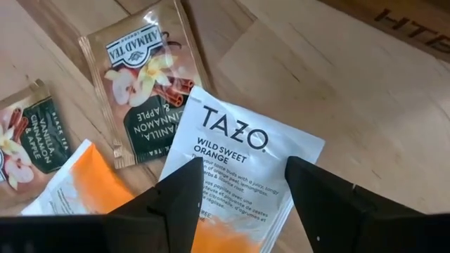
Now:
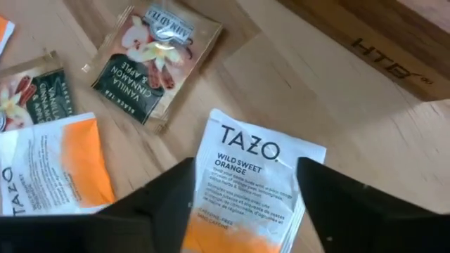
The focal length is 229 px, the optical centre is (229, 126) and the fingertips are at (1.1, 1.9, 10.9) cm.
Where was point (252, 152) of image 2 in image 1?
[236, 140]
